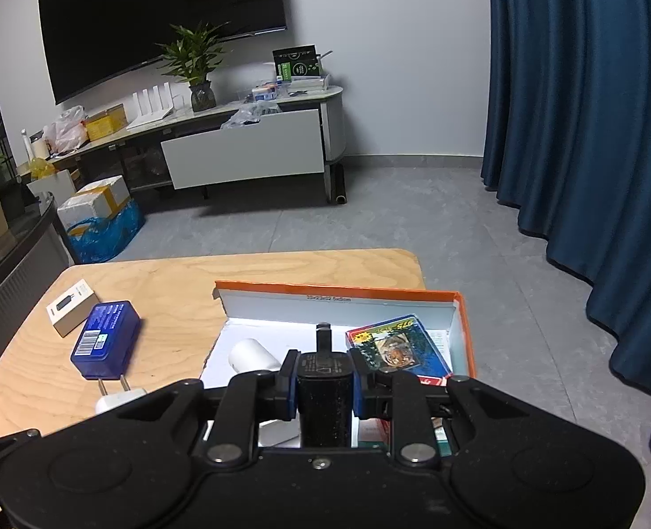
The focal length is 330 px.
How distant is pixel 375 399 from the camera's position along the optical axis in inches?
3.52

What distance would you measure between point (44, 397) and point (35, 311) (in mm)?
193

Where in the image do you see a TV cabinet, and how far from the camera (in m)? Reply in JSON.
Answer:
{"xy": [248, 144], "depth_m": 1.018}

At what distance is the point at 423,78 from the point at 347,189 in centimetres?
59.6

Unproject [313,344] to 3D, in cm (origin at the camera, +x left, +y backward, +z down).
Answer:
(1.0, -27.7, 6.7)

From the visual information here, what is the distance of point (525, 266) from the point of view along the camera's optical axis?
88.0cm

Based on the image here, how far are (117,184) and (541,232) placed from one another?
1598 millimetres

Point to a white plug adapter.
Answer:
(117, 395)

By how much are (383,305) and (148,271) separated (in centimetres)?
30.9

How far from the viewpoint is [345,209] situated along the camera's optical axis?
1.209 metres

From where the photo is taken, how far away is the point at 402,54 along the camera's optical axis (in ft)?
3.805

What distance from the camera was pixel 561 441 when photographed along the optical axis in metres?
0.048

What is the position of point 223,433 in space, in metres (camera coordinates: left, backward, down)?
(0.021, -0.060, 0.034)

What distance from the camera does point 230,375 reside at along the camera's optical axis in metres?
0.260

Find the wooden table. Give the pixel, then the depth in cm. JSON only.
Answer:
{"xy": [177, 286], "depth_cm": 36.3}

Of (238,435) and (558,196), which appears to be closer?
(238,435)

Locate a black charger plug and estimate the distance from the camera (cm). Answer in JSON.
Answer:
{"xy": [322, 388], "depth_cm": 10.1}

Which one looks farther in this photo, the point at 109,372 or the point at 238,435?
the point at 109,372

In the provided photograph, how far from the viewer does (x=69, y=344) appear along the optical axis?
0.974 ft

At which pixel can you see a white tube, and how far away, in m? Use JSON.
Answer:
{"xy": [251, 355], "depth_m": 0.238}

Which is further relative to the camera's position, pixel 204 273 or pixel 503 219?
pixel 503 219

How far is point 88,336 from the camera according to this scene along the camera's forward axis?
26.5 centimetres

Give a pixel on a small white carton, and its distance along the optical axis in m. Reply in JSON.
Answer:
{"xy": [73, 306], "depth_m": 0.313}
